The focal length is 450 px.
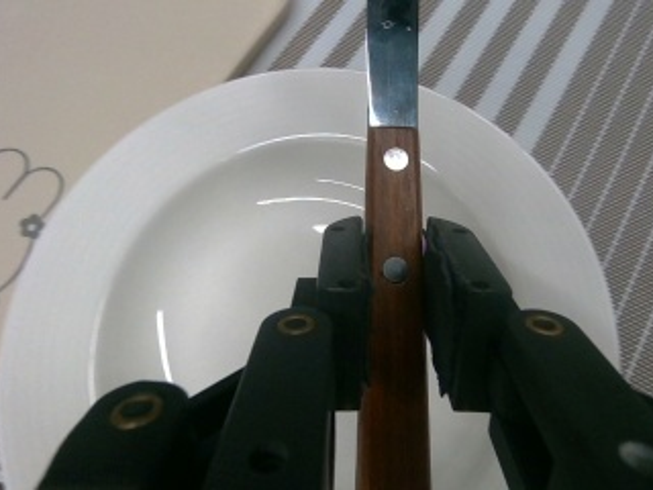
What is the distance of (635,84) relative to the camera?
20.3 cm

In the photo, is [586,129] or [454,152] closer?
[454,152]

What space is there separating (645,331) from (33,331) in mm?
236

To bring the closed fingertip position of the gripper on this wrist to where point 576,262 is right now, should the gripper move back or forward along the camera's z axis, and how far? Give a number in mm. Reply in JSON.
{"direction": "forward", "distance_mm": 37}

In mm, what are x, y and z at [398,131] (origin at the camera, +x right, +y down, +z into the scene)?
(17, -26, 101)

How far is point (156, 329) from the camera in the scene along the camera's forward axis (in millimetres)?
179

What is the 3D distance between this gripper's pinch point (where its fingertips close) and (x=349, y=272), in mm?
33

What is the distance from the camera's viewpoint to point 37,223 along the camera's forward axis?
0.697 feet

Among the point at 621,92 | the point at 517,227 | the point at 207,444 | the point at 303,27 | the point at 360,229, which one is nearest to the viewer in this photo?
the point at 207,444

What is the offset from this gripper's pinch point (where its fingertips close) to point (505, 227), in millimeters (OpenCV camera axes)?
(49, -13, 47)

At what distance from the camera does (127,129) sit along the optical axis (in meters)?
0.222

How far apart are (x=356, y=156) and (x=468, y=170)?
0.045m

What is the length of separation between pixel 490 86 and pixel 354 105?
81mm

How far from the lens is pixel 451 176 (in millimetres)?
167

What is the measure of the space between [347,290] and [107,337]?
12.8cm

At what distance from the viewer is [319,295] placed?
7.6 centimetres

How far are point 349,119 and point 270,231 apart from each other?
5.7cm

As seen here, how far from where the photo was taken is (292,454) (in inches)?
1.91

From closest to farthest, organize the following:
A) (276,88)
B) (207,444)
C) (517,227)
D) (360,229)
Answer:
(207,444) → (360,229) → (517,227) → (276,88)

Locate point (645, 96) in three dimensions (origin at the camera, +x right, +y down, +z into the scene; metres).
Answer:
(0.153, -0.071, 0.201)

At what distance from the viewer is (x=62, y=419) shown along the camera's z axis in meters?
0.156

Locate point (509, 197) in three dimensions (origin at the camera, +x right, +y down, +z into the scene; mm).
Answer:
(67, -18, 159)

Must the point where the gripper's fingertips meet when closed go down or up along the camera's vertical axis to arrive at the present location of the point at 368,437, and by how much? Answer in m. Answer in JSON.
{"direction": "down", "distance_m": 0.032}

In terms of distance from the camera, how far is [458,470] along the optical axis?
0.486 ft

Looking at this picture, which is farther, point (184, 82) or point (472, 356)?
point (184, 82)

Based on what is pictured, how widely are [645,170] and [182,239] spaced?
0.208 m
